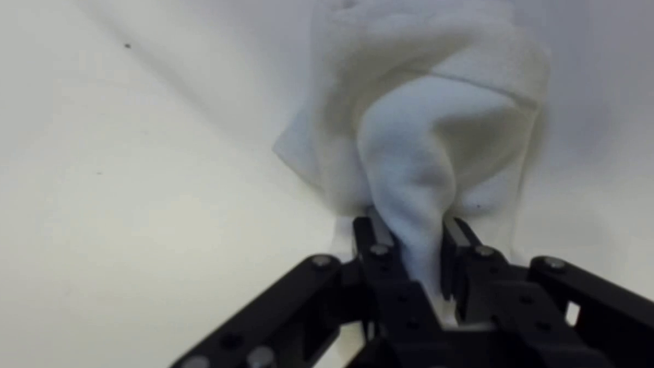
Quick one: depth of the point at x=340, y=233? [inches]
7.7 in.
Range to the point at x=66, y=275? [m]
0.233 m.
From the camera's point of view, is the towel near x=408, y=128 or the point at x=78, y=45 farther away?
The point at x=78, y=45.
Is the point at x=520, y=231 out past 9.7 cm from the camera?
Yep.
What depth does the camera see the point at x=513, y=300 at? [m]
0.098 m.
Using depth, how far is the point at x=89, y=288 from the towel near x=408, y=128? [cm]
20.8 cm.
